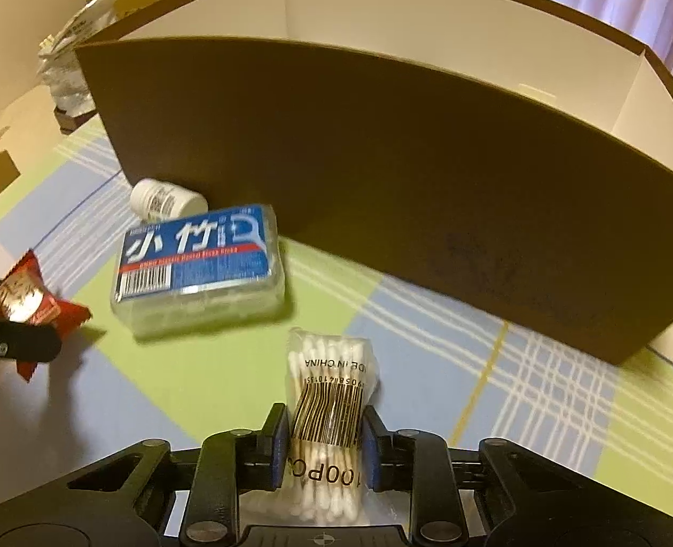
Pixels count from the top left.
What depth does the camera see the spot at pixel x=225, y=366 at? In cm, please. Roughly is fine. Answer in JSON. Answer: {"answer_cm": 18}
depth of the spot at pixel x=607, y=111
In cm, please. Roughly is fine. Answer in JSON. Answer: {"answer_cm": 28}
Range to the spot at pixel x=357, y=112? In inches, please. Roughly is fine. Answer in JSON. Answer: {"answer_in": 6}
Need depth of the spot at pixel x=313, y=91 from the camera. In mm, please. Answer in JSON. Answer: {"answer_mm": 143}
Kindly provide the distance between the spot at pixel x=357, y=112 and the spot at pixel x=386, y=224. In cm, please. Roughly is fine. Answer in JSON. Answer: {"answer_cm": 6}
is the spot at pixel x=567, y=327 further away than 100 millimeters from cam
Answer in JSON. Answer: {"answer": true}
